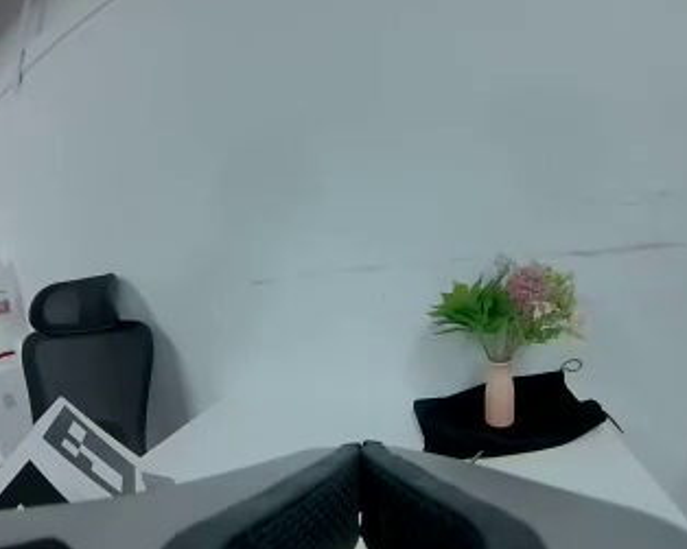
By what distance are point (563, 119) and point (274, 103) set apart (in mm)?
641

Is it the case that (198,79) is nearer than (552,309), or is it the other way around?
(552,309)

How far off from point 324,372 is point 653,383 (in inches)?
30.58

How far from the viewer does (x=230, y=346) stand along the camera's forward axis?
821mm

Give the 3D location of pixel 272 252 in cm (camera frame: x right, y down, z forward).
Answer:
(-16.6, -5.1, 76.3)

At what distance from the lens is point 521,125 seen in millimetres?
594

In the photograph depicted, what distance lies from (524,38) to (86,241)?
133.9 centimetres

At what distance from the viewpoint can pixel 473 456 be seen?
47.6 centimetres

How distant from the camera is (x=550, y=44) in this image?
0.554 m

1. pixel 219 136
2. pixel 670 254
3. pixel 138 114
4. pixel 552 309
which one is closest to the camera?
pixel 552 309

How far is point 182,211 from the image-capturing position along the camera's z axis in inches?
32.28

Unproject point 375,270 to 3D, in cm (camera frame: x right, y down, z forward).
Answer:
(6.8, -0.9, 70.5)

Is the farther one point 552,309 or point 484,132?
point 484,132

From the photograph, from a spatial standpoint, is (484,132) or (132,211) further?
(132,211)

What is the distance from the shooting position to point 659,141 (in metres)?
0.510

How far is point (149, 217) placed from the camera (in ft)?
2.799

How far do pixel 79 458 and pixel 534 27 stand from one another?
3.048 feet

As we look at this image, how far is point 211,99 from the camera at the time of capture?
76.9 cm

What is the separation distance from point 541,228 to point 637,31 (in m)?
0.545

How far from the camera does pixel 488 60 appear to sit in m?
0.595

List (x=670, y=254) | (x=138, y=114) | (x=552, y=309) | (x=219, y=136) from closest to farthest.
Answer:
(x=552, y=309) < (x=670, y=254) < (x=219, y=136) < (x=138, y=114)

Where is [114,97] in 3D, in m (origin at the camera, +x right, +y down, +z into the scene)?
(-0.719, -0.551, 0.861)

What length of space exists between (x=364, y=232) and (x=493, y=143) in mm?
331
